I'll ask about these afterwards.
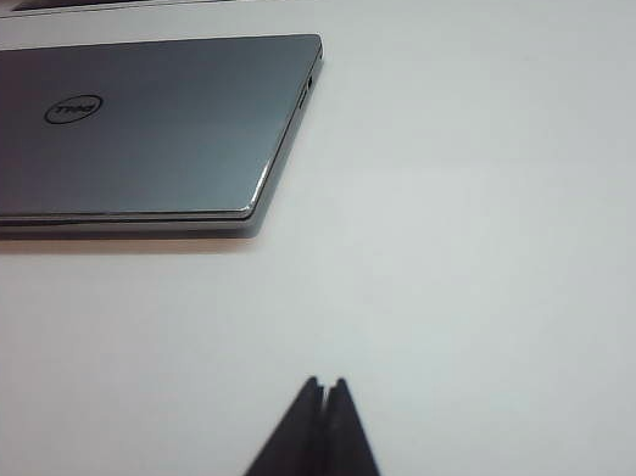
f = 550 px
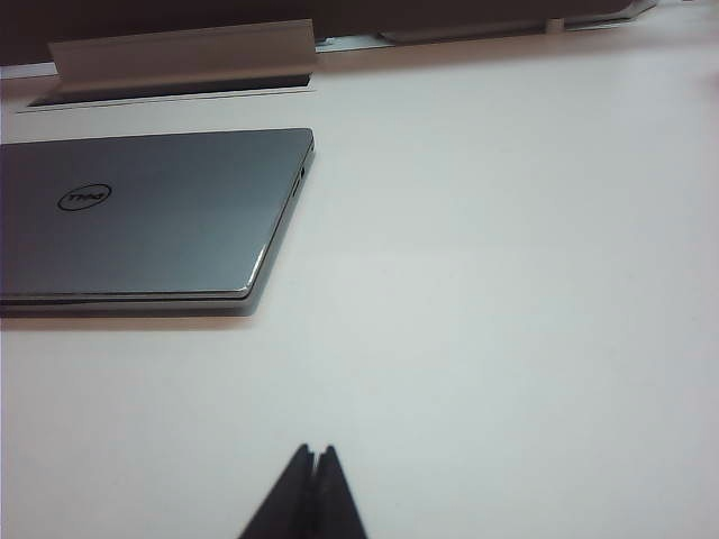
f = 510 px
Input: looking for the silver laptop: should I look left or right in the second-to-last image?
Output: left
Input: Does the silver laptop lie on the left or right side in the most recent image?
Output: left
